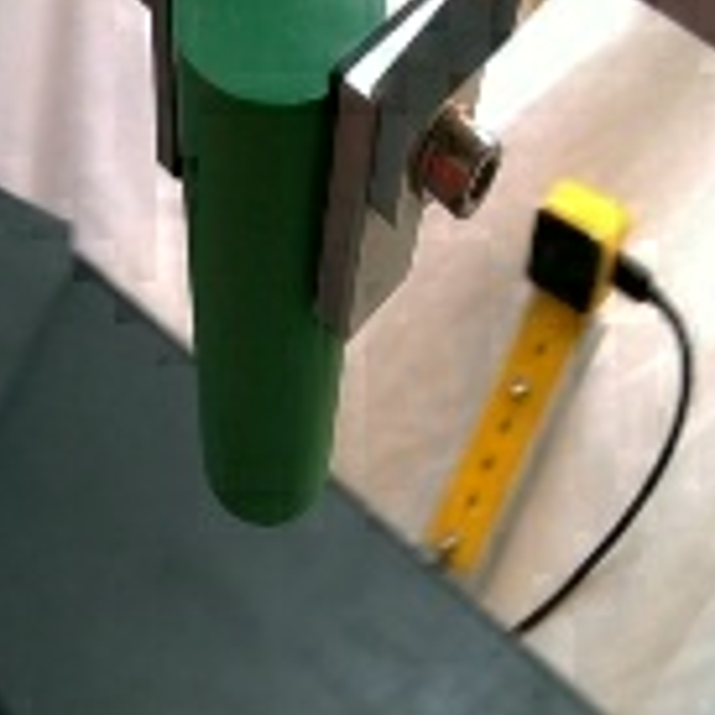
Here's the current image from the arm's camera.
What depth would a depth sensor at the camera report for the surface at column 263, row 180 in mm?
130
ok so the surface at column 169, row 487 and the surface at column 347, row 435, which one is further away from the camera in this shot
surface at column 347, row 435
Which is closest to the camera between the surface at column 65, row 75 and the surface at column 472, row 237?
surface at column 472, row 237
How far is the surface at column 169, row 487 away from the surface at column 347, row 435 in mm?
150
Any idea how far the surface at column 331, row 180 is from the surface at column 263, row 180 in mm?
11
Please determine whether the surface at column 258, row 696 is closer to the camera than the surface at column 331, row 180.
No.
